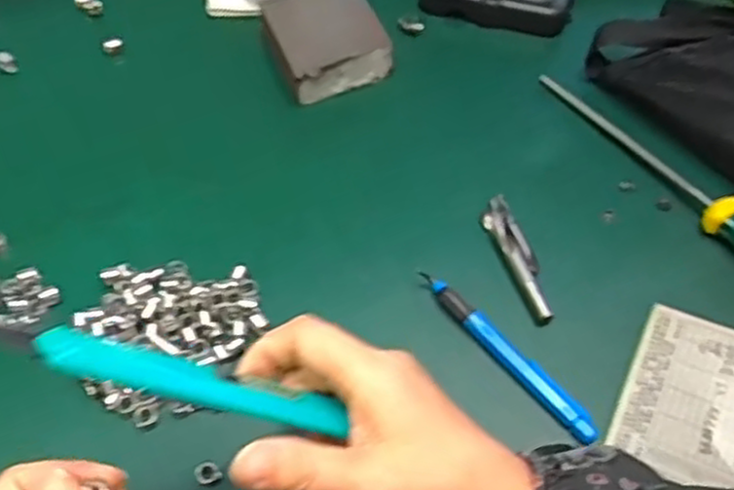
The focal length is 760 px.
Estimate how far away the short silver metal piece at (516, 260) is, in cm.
42.6
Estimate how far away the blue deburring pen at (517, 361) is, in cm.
39.5
